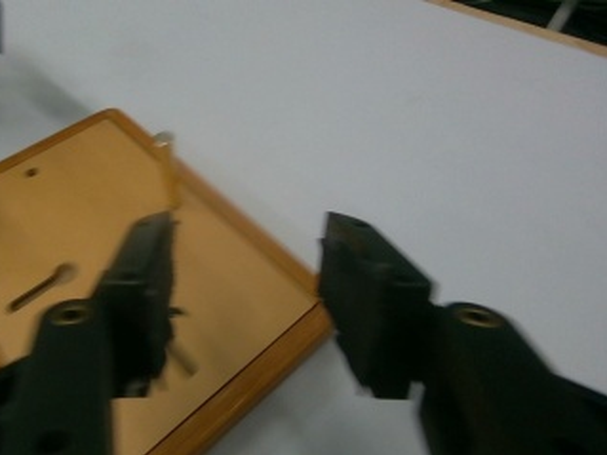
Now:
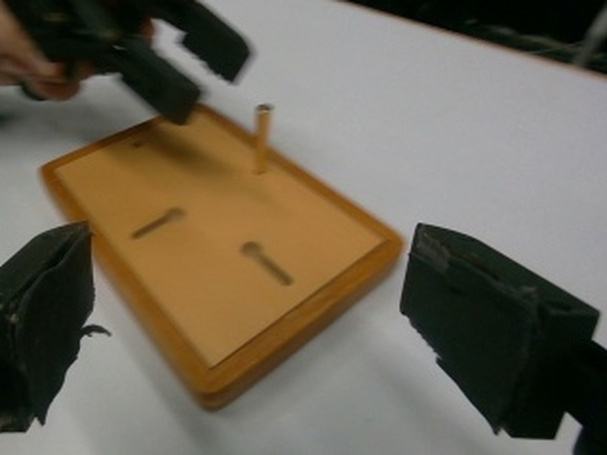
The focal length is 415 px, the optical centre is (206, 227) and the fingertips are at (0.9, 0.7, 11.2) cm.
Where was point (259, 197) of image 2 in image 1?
[168, 243]
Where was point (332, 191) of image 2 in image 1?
[258, 232]
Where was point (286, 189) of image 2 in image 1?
[202, 230]
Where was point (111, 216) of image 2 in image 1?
out of view
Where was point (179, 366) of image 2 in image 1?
out of view
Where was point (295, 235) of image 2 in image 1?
[208, 299]
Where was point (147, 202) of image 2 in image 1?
[33, 257]
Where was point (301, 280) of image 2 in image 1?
[208, 368]
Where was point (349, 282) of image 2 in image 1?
[265, 371]
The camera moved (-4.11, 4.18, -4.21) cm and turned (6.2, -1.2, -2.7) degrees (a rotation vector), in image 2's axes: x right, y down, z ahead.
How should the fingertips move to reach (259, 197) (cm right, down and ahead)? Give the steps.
In image 1: (168, 243)
Lens distortion: small
Without the rotation = (168, 243) rotated by (-6.2, 1.2, 2.7) degrees = (175, 287)
Shift in y = 287 − 197 = 90 px
Pixels from centre = 287 − 227 = 60 px
Depth = (focal length × move down − pixels from centre × move ahead) ÷ shift = (415 × 4.18 − 60 × (-4.21)) ÷ 90 = (1734.7 − (-252.6)) ÷ 90 = 1987.3 ÷ 90 = 22.1 cm
Right of the camera = (x − centre x) × depth ÷ focal length = (259 − 206) × 22.1 ÷ 415 = 2.8 cm
Down from the camera = (y − centre y) × depth ÷ focal length = (197 − 227) × 22.1 ÷ 415 = -1.6 cm
From the fingertips = (right, down, depth) − fingertips = (2.8, -1.6, 22.1) − (0.9, 0.7, 11.2) = (1.9, -2.3, 10.9) cm
Between the fingers? no
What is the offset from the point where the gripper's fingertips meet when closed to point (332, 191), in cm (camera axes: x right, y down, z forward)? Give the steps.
In image 1: (258, 232)
Lens distortion: small
Without the rotation = (258, 232) rotated by (-6.2, 1.2, 2.7) degrees = (266, 280)
Shift in y = 280 − 191 = 89 px
Pixels from centre = 280 − 227 = 53 px
Depth = (focal length × move down − pixels from centre × move ahead) ÷ shift = (415 × 4.18 − 53 × (-4.21)) ÷ 89 = (1734.7 − (-223.13)) ÷ 89 = 1957.83 ÷ 89 = 22.0 cm
Right of the camera = (x − centre x) × depth ÷ focal length = (332 − 206) × 22.0 ÷ 415 = 6.7 cm
Down from the camera = (y − centre y) × depth ÷ focal length = (191 − 227) × 22.0 ÷ 415 = -1.9 cm
From the fingertips = (right, down, depth) − fingertips = (6.7, -1.9, 22.0) − (0.9, 0.7, 11.2) = (5.8, -2.6, 10.8) cm
Between the fingers? no
